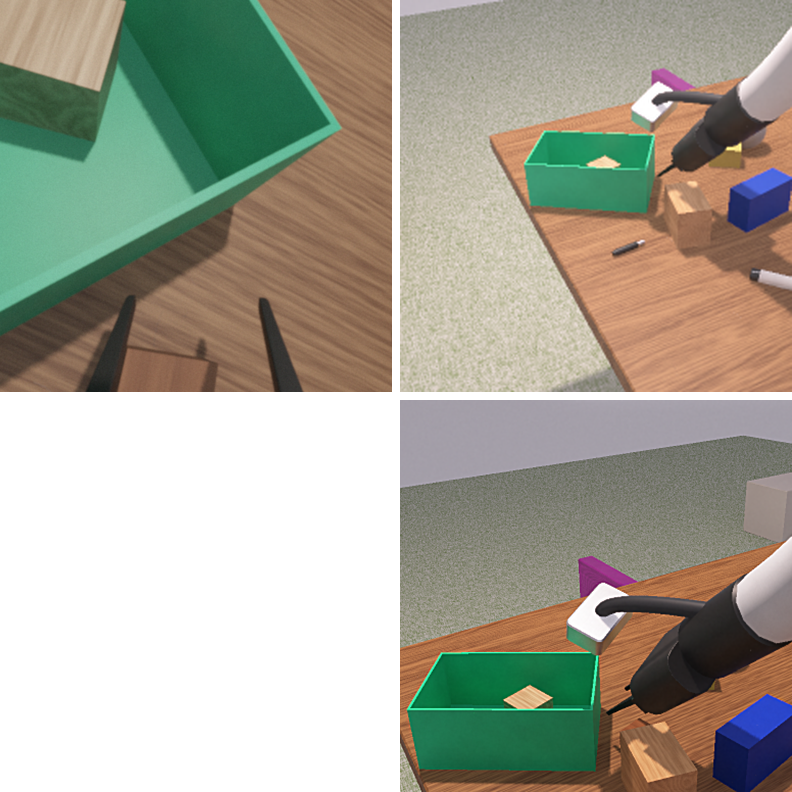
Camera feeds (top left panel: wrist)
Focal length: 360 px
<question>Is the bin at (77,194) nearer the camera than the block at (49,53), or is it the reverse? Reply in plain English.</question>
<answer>The block is the nearer one.</answer>
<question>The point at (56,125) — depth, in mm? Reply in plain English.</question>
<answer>Roughly 133 mm.</answer>
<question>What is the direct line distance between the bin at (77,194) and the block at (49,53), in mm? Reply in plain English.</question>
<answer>Around 49 mm, point to point.</answer>
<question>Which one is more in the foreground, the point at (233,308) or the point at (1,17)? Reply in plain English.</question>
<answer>Closer: the point at (1,17)</answer>
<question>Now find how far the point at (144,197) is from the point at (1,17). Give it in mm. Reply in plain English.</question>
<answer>It comes to 73 mm.</answer>
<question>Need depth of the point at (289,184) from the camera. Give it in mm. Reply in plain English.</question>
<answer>It's roughly 165 mm from the lens.</answer>
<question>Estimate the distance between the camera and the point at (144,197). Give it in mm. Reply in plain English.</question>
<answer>141 mm or so.</answer>
